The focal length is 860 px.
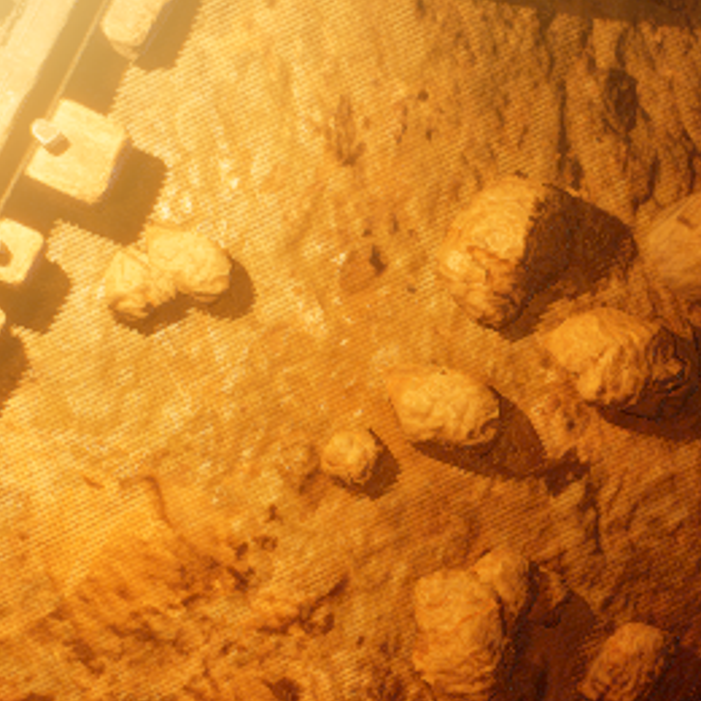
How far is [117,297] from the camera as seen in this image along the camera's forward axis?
2230 millimetres

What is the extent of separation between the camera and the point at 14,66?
2089mm

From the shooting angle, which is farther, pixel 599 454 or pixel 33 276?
pixel 599 454

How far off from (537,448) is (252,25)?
4.43ft

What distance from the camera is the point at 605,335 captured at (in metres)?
2.24

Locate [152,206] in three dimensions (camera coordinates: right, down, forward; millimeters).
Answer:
(-469, -357, 2387)

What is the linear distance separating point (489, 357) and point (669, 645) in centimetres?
98

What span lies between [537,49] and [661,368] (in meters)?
1.06

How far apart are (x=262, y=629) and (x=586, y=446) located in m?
0.99

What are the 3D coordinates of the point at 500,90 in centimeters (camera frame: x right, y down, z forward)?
(46, -76, 256)

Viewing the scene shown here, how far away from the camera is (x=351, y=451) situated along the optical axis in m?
2.26

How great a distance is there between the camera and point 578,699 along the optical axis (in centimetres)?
238

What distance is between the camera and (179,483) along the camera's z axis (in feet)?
7.34

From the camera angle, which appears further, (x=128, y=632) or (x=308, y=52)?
(x=308, y=52)

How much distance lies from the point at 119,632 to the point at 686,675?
157cm

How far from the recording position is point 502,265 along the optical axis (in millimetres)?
2313

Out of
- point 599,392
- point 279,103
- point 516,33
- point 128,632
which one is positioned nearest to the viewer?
point 128,632

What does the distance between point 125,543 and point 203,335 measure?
546 mm

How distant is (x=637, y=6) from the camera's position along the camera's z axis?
2.73 meters

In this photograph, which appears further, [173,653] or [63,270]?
[63,270]

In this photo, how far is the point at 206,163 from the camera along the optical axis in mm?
2395

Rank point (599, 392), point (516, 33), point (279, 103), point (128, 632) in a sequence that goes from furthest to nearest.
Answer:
point (516, 33) > point (279, 103) > point (599, 392) > point (128, 632)

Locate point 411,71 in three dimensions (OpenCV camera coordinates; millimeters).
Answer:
(189, -767, 2466)
